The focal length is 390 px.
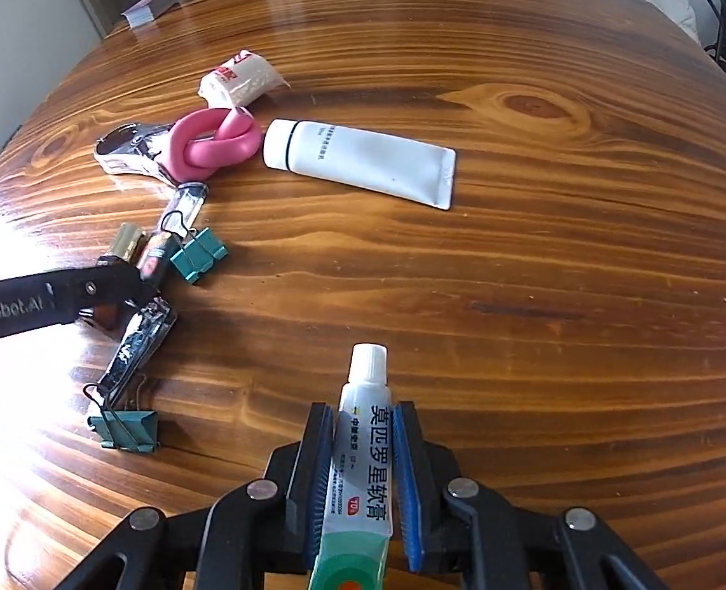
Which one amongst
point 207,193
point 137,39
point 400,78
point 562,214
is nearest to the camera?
point 562,214

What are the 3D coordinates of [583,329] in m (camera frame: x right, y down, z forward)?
(0.097, 0.014, 0.152)

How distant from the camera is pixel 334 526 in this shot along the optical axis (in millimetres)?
87

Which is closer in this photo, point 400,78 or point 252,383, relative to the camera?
point 252,383

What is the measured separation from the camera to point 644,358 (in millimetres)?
142

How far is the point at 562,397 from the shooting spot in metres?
0.14

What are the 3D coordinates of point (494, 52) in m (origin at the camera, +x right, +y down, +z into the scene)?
(0.109, -0.202, 0.266)

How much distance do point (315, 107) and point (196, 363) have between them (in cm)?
18.3

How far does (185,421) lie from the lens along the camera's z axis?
152mm

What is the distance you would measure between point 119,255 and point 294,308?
0.343ft

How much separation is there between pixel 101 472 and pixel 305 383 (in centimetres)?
11.4

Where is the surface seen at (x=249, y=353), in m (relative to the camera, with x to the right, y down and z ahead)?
(-0.049, 0.025, 0.164)

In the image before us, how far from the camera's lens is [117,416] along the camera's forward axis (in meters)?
0.14

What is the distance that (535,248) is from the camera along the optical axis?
17.4 cm

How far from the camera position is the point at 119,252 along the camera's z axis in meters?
0.18

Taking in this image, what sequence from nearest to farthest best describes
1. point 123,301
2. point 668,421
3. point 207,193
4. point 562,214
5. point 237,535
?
point 237,535 → point 668,421 → point 123,301 → point 562,214 → point 207,193

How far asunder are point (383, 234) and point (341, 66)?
0.574 feet

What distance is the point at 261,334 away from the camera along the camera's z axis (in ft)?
0.55

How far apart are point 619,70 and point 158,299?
398 millimetres

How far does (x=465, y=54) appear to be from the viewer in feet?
0.87

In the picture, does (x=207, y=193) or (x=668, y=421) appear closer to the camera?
(x=668, y=421)

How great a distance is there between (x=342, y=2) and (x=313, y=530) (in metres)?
0.47

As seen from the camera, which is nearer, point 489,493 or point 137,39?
point 489,493
